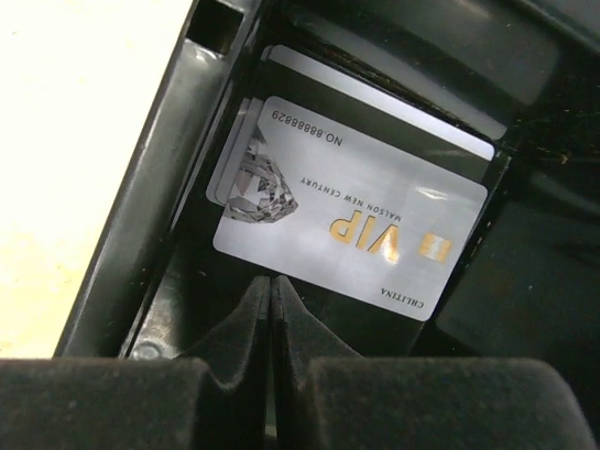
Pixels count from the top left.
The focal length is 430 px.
> 0.03 m wide hole, the white credit card near x=330, y=208 pass or not
No.
> Next: overall length of the white credit card near x=330, y=208. Use metres.
0.09
> Camera-to-white credit card near x=330, y=208 range (metres)?
0.15
